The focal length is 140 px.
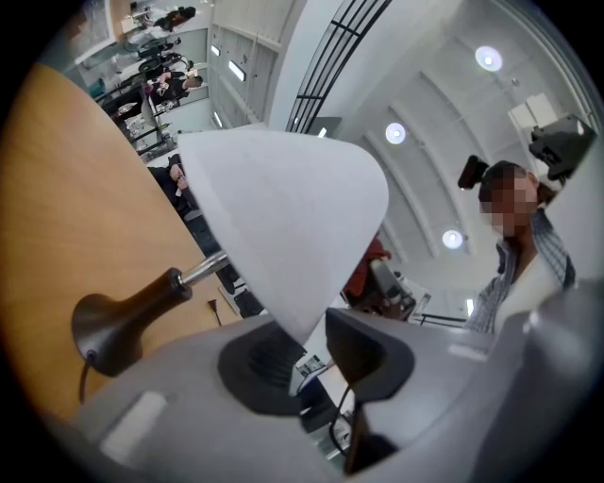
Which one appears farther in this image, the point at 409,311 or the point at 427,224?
the point at 427,224

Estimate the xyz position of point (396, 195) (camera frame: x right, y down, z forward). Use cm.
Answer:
(309.0, -154.4, 433.2)

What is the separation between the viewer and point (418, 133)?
8.937 ft

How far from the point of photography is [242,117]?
2.909m

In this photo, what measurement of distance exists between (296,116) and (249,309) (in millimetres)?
3912

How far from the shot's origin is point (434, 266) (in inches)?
160.33

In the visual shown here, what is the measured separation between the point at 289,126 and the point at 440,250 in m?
5.894

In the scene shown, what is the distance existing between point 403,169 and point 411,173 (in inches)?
11.80

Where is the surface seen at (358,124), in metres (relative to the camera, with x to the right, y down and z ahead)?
(1.613, -3.679, 3.651)

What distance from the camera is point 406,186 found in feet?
12.637

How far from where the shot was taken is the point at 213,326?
0.319 meters

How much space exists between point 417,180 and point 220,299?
17.406ft

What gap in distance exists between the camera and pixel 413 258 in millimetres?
4703

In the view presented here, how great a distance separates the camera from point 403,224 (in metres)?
4.588

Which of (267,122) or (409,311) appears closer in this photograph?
(409,311)

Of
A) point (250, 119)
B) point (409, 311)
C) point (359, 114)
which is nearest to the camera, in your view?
point (409, 311)

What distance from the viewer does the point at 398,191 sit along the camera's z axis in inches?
165.77
